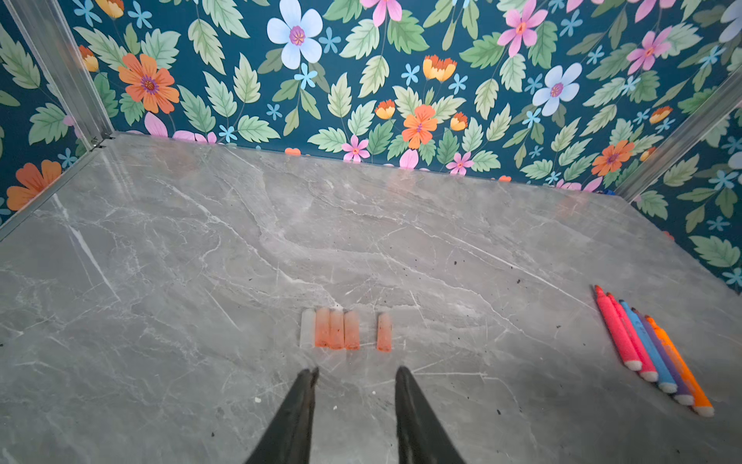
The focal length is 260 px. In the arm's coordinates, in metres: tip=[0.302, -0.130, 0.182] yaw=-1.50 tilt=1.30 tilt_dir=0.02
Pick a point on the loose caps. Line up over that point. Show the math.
Loose caps: at (336, 330)
Where the gripper would land: below the picture
Gap right in the picture ≈ 0.010 m
Gap up in the picture ≈ 0.106 m
Picture right, in the arm's axes = (cos(yaw), sin(yaw)) = (cos(-1.50), sin(-1.50)) = (0.071, -0.997)
Picture up, in the arm's axes = (-sin(yaw), cos(yaw)) = (0.997, 0.071)
Move = gap right × picture right + gap up × picture up = 0.010 × (0.071, -0.997) + 0.106 × (0.997, 0.071) = (0.106, -0.002) m
Goal = tip + move = (0.302, -0.130) + (0.106, -0.002) = (0.408, -0.132) m
Distance to move = √(0.106² + (-0.002)²) = 0.106 m
Lined up before the move (within 0.02 m)? 0.106 ≥ 0.02, so no
